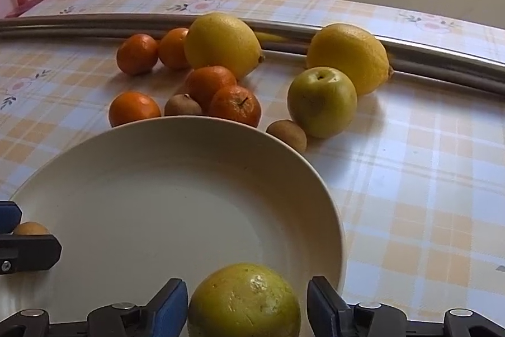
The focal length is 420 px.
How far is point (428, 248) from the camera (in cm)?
21.4
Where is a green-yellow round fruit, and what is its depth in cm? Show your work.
Location: (218, 38)
Edges: (187, 34), (262, 55)
Size in the image = √((262 − 187)² + (55 − 34)²) = 78 px
Real size ≈ 6.2 cm
Distance = focal length × real size / size in the image = 420 × 6.2 / 78 = 33.4 cm
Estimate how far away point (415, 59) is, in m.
0.31
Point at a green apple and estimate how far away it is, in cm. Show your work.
Location: (321, 99)
Edges: (298, 75), (346, 126)
Size in the image = √((346 − 298)² + (126 − 75)²) = 70 px
Real size ≈ 4.5 cm
Distance = focal length × real size / size in the image = 420 × 4.5 / 70 = 27.0 cm
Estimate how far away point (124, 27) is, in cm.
40.2
